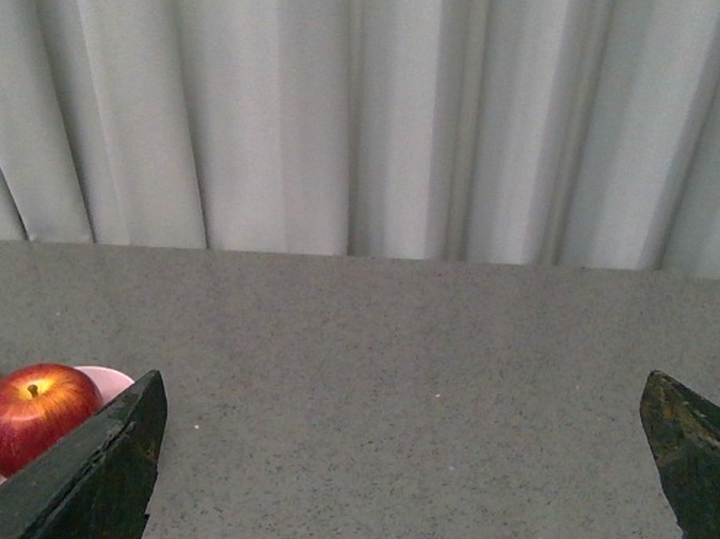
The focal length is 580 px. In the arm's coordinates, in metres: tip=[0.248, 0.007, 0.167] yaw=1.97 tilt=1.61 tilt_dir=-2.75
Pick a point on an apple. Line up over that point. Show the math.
Apple: pixel (29, 408)
Spot straight below the gripper: below the image
Offset right in the image ≈ -0.221 m
Offset up in the image ≈ 0.212 m
Image right, in the arm's axes = (cos(yaw), sin(yaw)) = (cos(1.97), sin(1.97)) = (-0.389, 0.921)
Image up, in the arm's axes = (-sin(yaw), cos(yaw)) = (-0.921, -0.389)
Move = offset right × image right + offset up × image up = -0.221 × (-0.389, 0.921) + 0.212 × (-0.921, -0.389) = (-0.109, -0.286) m
Goal = tip + move = (0.248, 0.007) + (-0.109, -0.286) = (0.139, -0.279) m
Length of the move = √((-0.109)² + (-0.286)²) = 0.306 m
Already lined up (within 0.02 m)? 0.306 ≥ 0.02, so no
